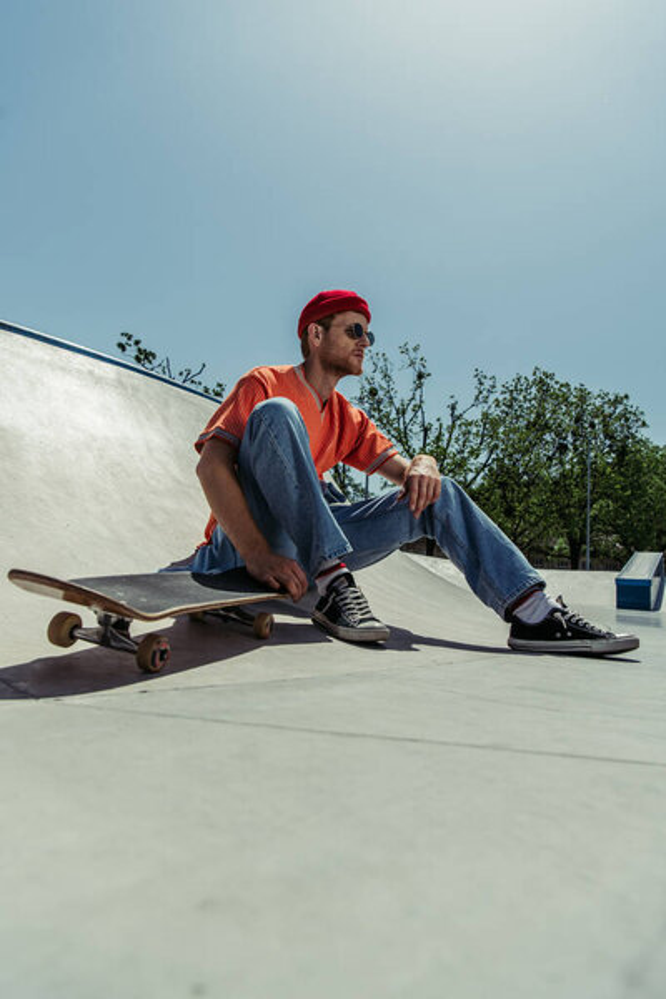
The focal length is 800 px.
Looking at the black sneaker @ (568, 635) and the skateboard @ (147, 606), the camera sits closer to the skateboard.
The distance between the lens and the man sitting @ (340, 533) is 189 cm.
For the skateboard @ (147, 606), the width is 18 cm.
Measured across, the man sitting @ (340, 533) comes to 46 cm.
